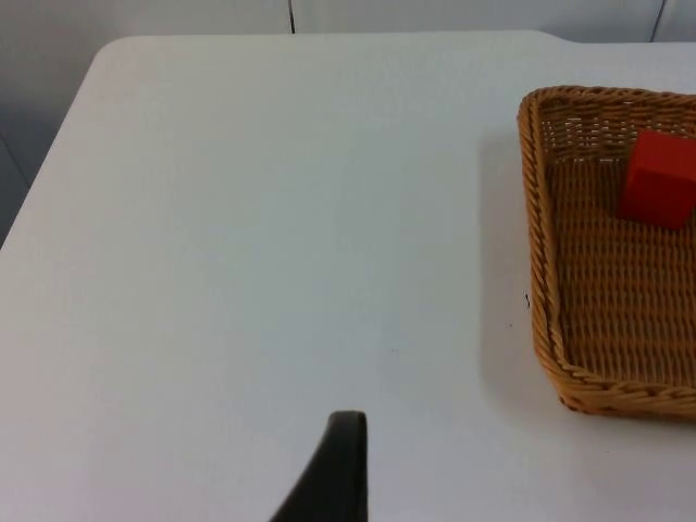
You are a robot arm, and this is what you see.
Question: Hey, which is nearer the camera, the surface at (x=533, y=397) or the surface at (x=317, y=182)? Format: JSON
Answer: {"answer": "surface at (x=533, y=397)"}

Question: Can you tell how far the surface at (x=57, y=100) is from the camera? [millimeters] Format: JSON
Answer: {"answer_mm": 826}

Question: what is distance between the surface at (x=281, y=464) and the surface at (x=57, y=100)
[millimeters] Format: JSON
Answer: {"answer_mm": 615}

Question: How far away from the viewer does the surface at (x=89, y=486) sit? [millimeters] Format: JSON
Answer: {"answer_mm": 412}

